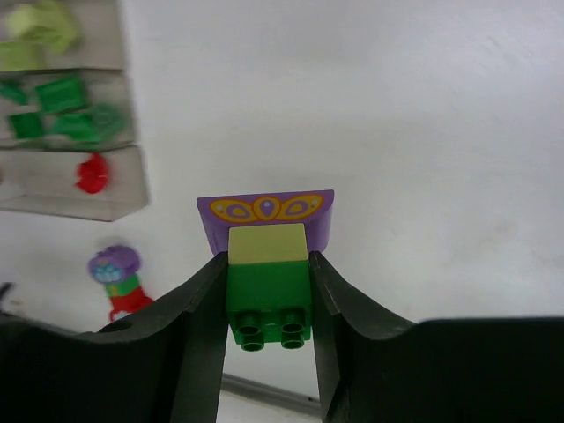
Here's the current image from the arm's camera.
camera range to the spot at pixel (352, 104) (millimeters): 315
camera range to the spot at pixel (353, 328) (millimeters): 67
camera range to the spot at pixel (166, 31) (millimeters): 351
